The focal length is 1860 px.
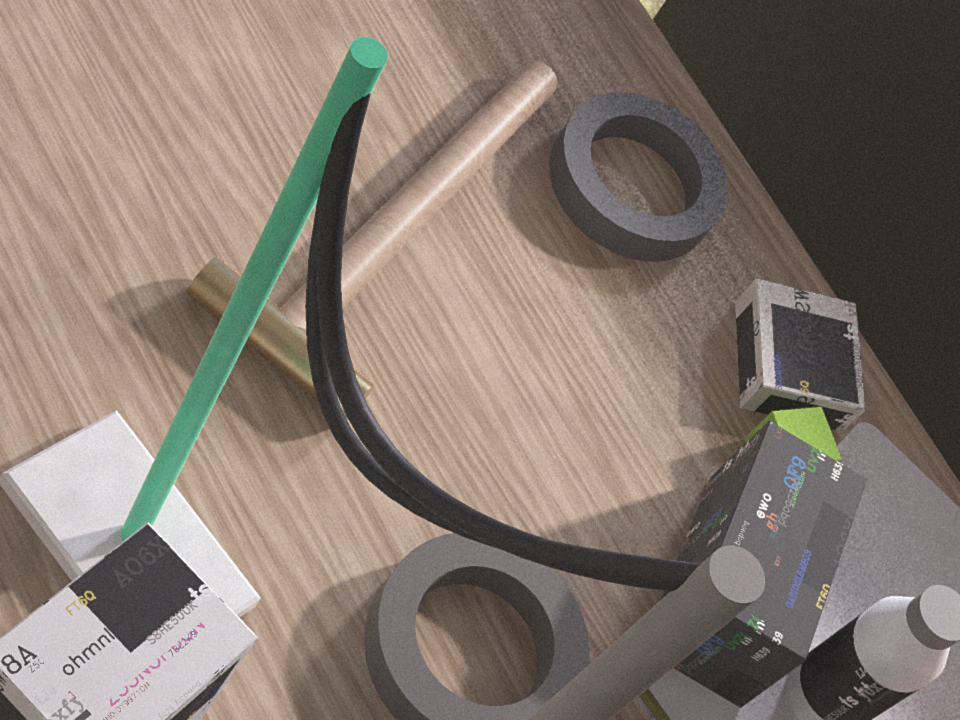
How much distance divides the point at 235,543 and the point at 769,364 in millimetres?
344

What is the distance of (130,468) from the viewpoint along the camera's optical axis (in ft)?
3.056

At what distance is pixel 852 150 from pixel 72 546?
3.110 ft

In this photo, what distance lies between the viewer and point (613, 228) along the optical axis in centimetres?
112.0

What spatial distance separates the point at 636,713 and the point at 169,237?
14.28 inches

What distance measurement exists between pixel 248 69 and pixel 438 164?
129 millimetres

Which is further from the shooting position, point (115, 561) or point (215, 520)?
point (215, 520)

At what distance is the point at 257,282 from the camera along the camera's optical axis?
2.339ft

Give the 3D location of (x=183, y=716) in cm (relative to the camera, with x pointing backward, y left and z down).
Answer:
(-76.7, 12.2, 14.7)

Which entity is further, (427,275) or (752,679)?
(427,275)

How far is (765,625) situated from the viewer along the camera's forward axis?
950 mm

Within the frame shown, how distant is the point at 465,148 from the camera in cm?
110.1

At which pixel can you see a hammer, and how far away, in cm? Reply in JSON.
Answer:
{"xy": [383, 227], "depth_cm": 105.0}

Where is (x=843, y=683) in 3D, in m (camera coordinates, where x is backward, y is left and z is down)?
(-0.977, -0.191, 0.170)

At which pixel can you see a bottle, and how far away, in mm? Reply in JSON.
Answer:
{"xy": [877, 657], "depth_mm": 950}

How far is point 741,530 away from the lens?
0.974 m

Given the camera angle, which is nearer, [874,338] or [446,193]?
[446,193]

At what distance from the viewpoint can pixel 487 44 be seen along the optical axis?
1186 mm

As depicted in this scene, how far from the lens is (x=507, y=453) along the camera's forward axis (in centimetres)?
103.5
